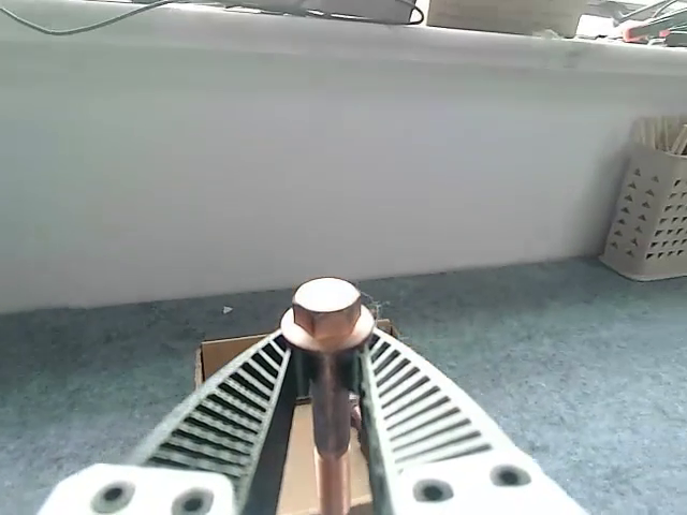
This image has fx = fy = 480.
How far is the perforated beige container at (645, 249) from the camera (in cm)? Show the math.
Real span ≈ 15.4 cm
Edges: (639, 279), (675, 154)
Span in the image = √((675 - 639)² + (279 - 154)²) = 130 px
Depth = focal length × real span / span in the image = 480 × 15.4 / 130 = 56.9 cm
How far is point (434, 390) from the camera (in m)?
0.099
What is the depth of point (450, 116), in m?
0.507
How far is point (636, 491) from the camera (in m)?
0.324
